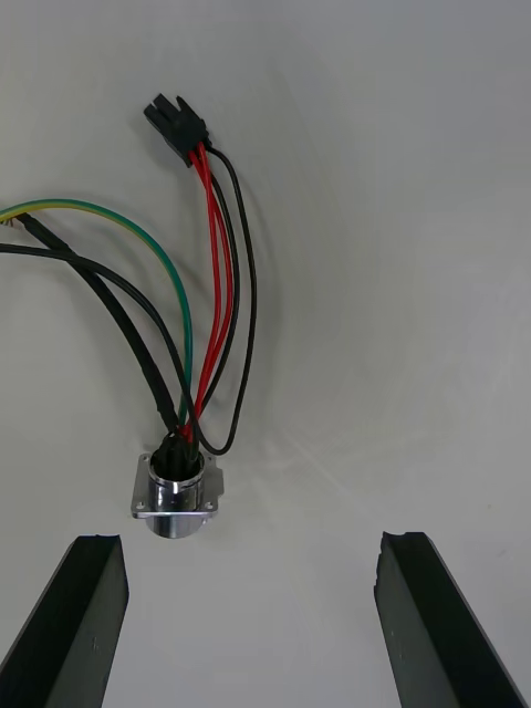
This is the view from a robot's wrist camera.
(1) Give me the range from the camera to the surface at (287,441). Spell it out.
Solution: eighteen centimetres
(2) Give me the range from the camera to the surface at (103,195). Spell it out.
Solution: seventeen centimetres
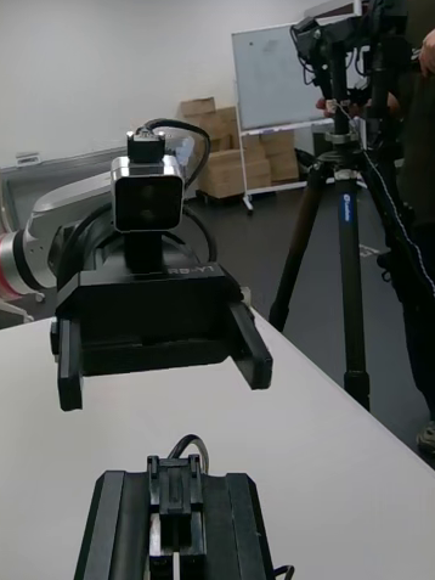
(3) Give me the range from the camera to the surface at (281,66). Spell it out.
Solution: four hundred thirty-four centimetres
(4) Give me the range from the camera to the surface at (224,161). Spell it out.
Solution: four hundred sixty-eight centimetres
